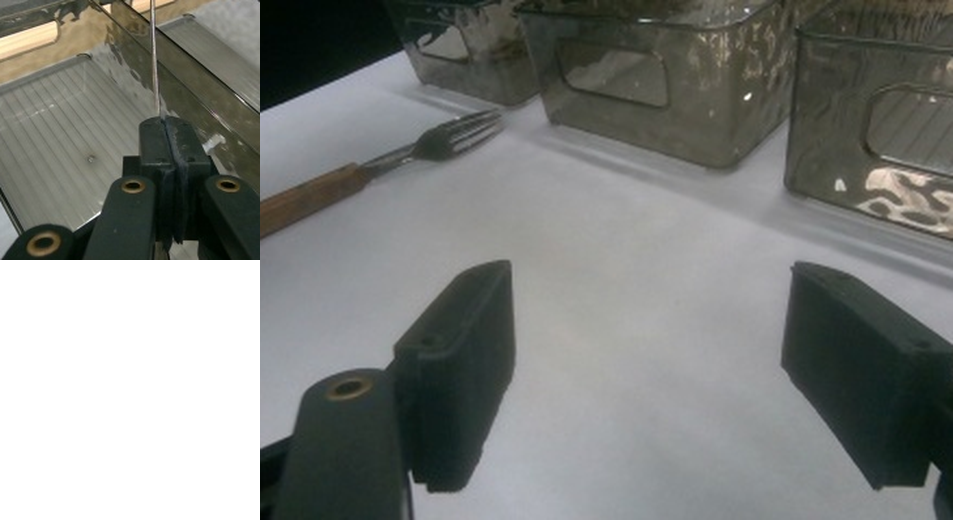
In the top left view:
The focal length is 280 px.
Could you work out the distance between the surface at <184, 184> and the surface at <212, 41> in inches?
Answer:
13.9
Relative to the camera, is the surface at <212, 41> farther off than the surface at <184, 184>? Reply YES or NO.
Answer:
YES.
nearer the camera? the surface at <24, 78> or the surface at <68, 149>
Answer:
surface at <68, 149>
